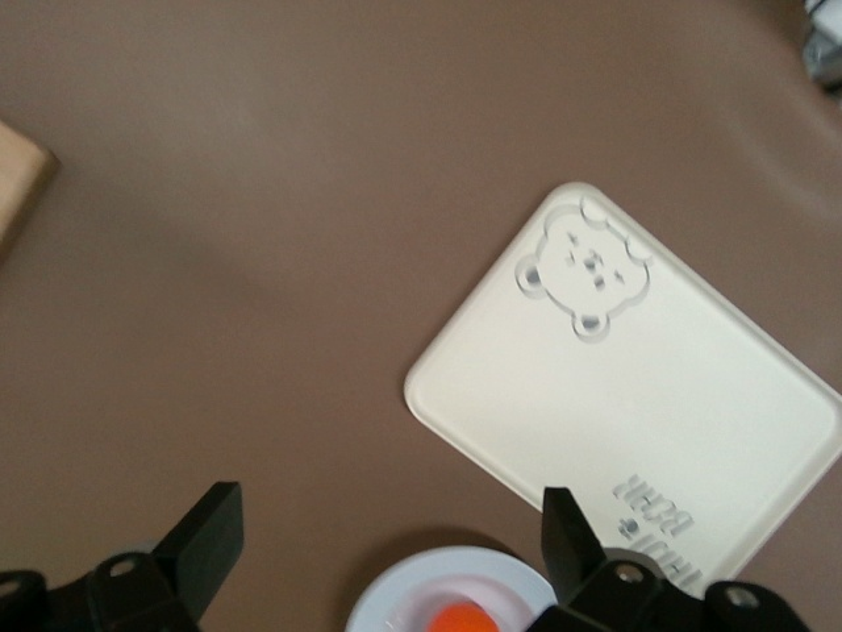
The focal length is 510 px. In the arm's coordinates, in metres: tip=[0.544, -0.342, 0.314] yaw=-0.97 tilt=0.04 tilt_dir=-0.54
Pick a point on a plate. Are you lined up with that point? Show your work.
Plate: at (421, 593)
Spot straight below the gripper: (402, 364)
Gap right in the picture ≈ 0.013 m
Gap up in the picture ≈ -0.218 m
Picture right, in the arm's axes = (cos(yaw), sin(yaw)) = (cos(-0.97), sin(-0.97)) = (0.565, -0.825)
Picture up, in the arm's axes = (-sin(yaw), cos(yaw)) = (0.825, 0.565)
Move = gap right × picture right + gap up × picture up = 0.013 × (0.565, -0.825) + (-0.218) × (0.825, 0.565) = (-0.173, -0.134) m
New position = tip + move = (0.544, -0.342) + (-0.173, -0.134) = (0.371, -0.476) m
Distance to move = √((-0.173)² + (-0.134)²) = 0.219 m
Lined up (within 0.02 m)? 0.219 ≥ 0.02, so no
